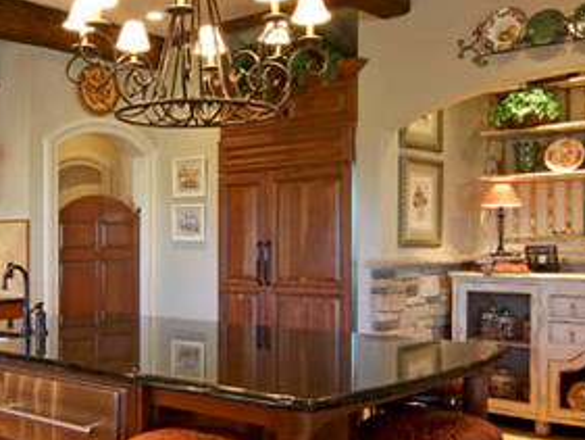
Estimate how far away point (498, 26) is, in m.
4.64
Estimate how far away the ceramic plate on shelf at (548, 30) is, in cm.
447.7
